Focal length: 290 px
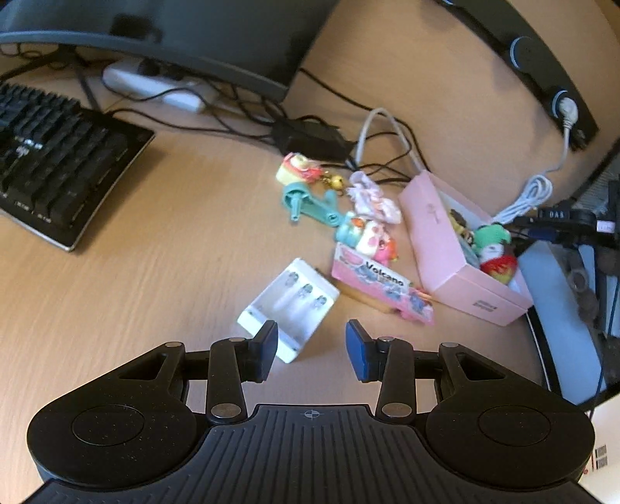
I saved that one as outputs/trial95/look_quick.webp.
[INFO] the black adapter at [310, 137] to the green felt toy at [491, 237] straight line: 0.307 metres
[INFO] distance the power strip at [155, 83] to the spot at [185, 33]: 0.135 metres
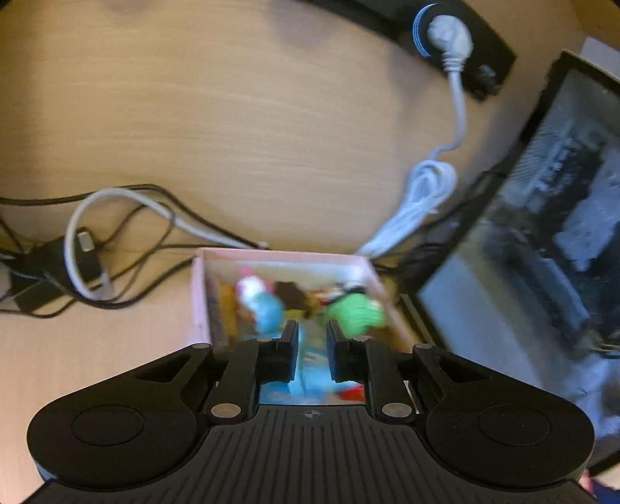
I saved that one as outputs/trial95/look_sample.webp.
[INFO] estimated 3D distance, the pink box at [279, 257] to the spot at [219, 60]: 0.198 metres
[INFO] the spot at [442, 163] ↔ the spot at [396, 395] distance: 0.292 metres
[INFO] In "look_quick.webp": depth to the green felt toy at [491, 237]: 0.387 metres
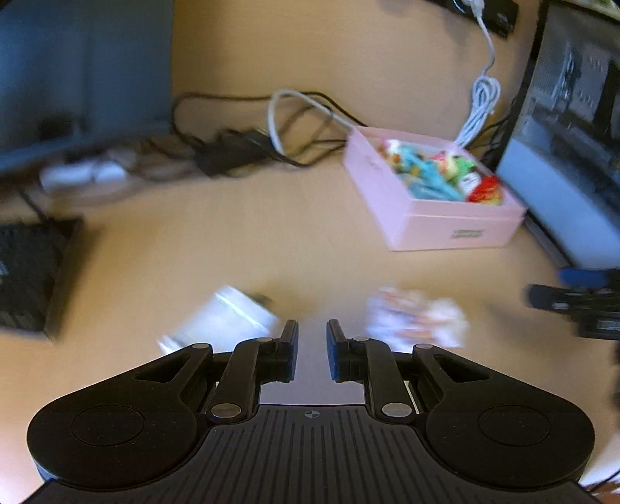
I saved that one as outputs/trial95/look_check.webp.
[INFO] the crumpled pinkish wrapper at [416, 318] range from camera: 0.207 metres
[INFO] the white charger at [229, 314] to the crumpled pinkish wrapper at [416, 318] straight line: 0.141 metres
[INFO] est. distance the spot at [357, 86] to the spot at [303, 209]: 0.230 metres
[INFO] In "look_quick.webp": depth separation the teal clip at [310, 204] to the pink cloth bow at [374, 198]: 0.046 metres
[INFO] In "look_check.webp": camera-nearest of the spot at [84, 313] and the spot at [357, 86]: the spot at [84, 313]
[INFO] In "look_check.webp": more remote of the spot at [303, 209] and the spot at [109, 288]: the spot at [303, 209]
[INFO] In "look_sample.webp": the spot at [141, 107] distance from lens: 0.195 metres
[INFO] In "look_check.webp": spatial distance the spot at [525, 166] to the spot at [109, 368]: 0.603 metres
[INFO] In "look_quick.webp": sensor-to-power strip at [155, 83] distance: 0.297 metres
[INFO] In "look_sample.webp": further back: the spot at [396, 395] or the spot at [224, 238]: the spot at [224, 238]
